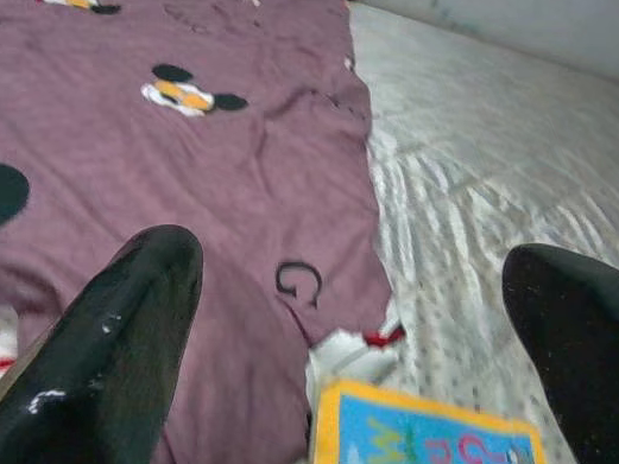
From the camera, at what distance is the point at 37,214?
0.413 metres

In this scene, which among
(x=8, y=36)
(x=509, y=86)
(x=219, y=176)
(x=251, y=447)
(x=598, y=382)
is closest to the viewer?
(x=598, y=382)

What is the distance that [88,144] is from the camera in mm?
507

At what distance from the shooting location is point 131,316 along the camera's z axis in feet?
0.218

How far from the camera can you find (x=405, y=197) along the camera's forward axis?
0.618 meters

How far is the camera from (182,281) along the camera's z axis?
8.9 cm

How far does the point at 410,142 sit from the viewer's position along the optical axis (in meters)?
0.741

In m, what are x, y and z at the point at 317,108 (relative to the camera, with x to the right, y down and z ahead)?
(0.012, -0.181, 0.697)

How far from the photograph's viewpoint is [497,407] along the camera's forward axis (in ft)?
1.338

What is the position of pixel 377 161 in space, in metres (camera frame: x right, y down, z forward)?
(0.095, -0.099, 0.667)

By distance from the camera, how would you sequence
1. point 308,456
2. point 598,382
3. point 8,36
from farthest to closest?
1. point 8,36
2. point 308,456
3. point 598,382

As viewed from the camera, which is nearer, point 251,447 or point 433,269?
point 251,447

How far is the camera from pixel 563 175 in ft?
2.617

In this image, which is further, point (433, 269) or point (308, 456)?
point (433, 269)

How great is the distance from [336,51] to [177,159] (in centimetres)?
48.6

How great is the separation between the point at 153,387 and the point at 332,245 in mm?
390

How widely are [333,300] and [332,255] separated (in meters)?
0.055

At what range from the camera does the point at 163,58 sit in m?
0.702

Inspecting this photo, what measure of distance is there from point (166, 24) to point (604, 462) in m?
0.864

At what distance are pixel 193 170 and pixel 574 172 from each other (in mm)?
665

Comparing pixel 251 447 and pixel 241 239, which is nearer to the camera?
pixel 251 447

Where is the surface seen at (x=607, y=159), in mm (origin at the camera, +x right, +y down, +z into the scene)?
(583, -142, 907)

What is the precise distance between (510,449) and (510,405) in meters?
0.048
